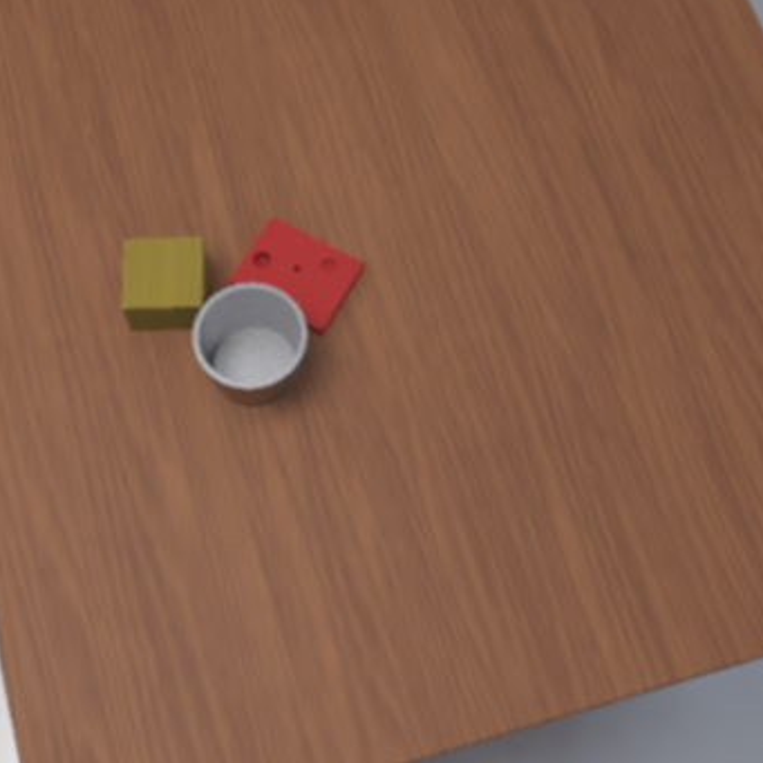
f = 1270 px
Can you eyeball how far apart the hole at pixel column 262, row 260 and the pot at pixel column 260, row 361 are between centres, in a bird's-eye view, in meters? 0.102
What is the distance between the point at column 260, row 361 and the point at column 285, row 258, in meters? 0.104
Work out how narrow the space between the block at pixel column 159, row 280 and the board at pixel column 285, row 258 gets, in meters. 0.021
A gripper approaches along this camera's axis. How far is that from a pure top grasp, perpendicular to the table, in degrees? 21
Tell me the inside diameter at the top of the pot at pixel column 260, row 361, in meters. 0.093
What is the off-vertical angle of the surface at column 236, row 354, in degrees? 90
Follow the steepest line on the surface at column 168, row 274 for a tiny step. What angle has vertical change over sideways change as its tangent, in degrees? 0
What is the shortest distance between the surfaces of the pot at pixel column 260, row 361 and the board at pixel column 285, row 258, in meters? 0.012
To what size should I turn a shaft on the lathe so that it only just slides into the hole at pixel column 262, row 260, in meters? 0.018
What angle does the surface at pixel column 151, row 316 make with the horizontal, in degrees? 88
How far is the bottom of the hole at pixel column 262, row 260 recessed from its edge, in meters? 0.012
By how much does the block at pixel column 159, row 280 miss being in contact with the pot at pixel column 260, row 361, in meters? 0.010
